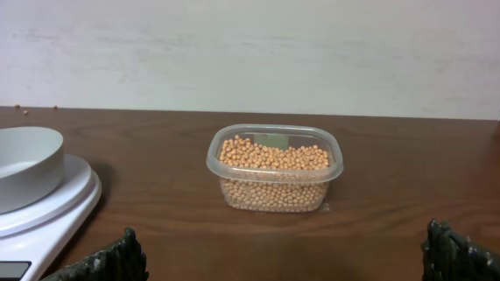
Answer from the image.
Pick whichever of the scale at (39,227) and the pale round bowl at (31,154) is closer to the fingertips. The scale
